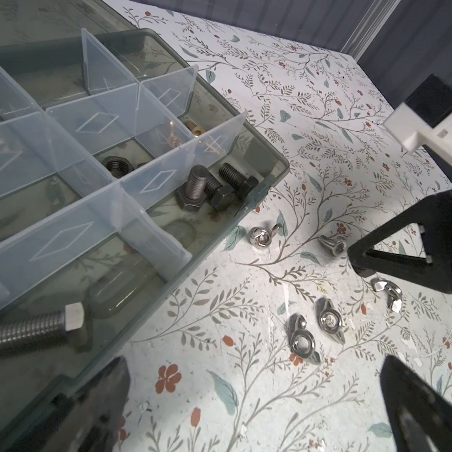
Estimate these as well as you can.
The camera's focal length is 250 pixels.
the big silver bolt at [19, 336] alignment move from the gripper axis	left 4.9 inches and down 0.8 inches
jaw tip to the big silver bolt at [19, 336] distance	5.1 inches
